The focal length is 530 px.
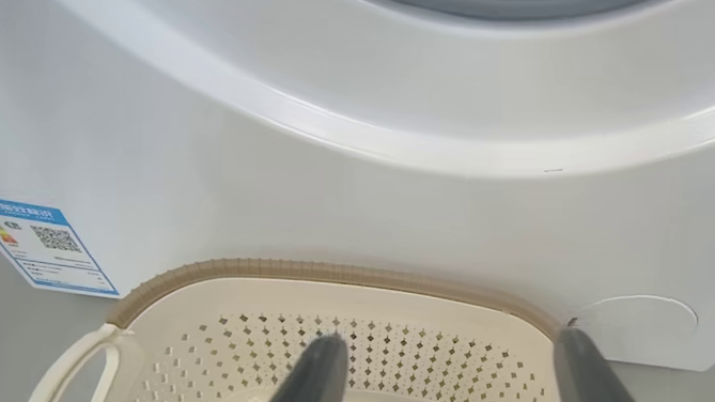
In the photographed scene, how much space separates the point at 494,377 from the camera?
14.88 inches

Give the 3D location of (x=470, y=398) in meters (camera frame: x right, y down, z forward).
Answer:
(0.088, 0.158, 0.402)

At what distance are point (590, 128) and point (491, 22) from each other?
0.079m

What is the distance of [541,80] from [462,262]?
139mm

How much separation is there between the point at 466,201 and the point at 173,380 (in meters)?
0.231

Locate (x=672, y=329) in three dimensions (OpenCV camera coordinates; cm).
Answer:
(25.0, 10.2, 37.7)

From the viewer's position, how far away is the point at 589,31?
0.764ft

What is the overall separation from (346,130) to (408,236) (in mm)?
83

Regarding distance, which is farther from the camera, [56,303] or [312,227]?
[56,303]

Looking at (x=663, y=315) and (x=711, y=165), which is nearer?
(x=711, y=165)

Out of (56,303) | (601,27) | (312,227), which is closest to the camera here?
(601,27)

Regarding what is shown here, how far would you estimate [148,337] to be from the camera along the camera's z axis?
33.9cm

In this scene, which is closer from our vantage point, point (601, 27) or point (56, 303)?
point (601, 27)

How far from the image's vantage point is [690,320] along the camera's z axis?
36.1 cm

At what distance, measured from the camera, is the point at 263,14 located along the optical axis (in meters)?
0.262

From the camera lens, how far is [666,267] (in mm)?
319

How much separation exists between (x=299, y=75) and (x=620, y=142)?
0.170 metres

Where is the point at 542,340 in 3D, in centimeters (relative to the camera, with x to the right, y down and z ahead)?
(11.8, 9.0, 32.2)

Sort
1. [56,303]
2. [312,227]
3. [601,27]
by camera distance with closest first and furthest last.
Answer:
[601,27] → [312,227] → [56,303]

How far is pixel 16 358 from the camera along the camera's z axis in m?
0.452

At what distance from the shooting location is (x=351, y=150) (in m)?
0.293

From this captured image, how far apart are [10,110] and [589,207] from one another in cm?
31.5

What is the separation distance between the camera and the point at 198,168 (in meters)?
0.320
